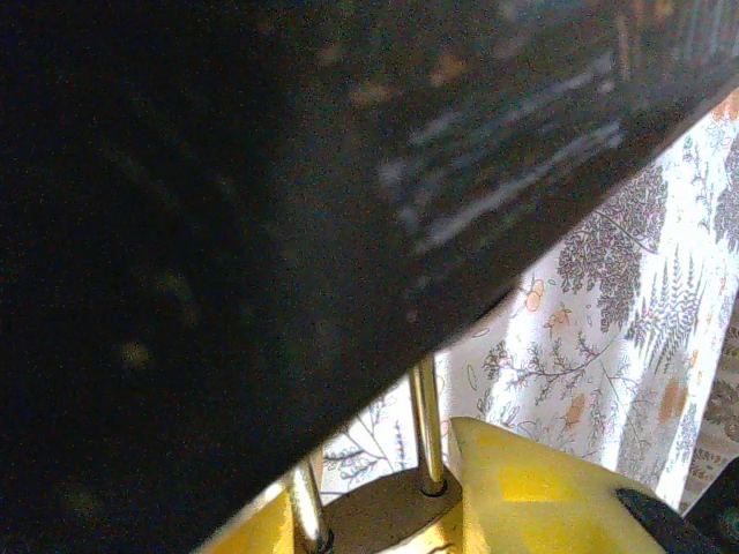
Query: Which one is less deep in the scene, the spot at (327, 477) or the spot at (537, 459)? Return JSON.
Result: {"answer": "spot at (537, 459)"}
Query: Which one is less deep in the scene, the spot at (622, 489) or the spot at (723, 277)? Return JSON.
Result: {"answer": "spot at (622, 489)"}
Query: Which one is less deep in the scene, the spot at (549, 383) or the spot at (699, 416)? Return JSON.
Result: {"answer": "spot at (549, 383)"}
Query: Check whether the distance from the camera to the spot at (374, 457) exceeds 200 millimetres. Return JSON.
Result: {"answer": false}
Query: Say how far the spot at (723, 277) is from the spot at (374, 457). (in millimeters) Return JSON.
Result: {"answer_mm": 417}
